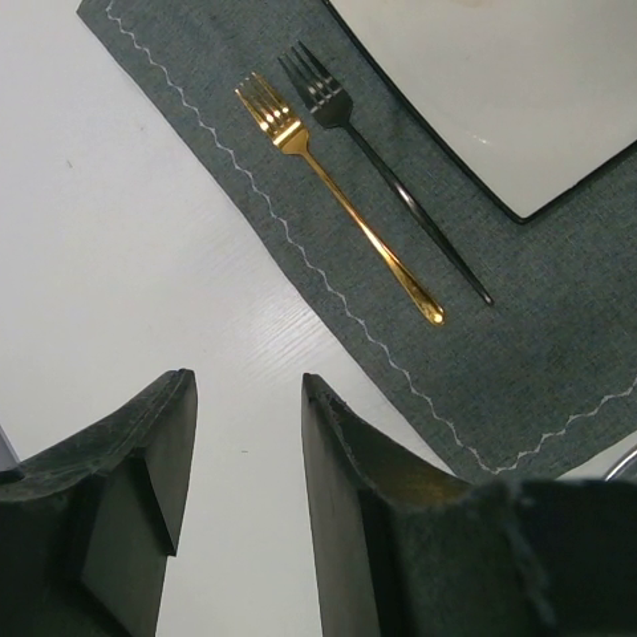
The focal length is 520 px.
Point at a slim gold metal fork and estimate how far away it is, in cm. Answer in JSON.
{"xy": [266, 105], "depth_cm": 36.7}
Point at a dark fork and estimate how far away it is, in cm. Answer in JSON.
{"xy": [319, 89], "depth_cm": 35.5}
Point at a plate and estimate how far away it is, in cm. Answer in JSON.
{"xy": [535, 89], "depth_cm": 30.9}
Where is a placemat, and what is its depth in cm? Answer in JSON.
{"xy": [531, 384], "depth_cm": 32.5}
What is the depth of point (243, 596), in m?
0.40
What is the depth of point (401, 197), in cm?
34.4
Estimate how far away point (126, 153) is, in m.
0.41
